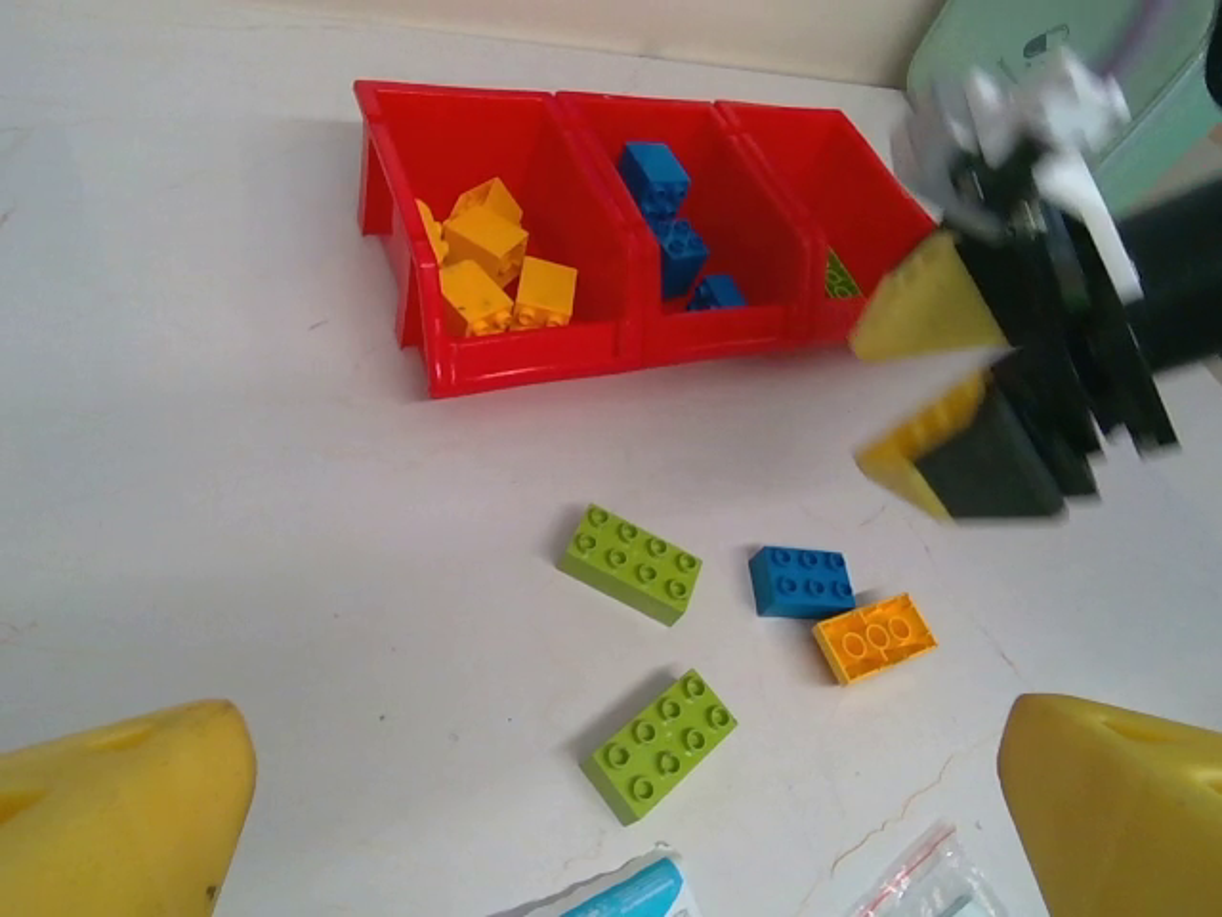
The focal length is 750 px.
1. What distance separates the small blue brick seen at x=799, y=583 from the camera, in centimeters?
I'd say 37.9 centimeters.
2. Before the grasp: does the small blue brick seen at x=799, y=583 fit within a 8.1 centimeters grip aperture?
yes
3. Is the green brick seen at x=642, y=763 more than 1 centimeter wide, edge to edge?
yes
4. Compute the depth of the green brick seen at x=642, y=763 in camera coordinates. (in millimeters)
It's 307 millimeters away.
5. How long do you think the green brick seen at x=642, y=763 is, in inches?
I make the green brick seen at x=642, y=763 about 2.5 inches.
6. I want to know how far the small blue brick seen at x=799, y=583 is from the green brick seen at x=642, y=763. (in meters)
Estimated: 0.125 meters.
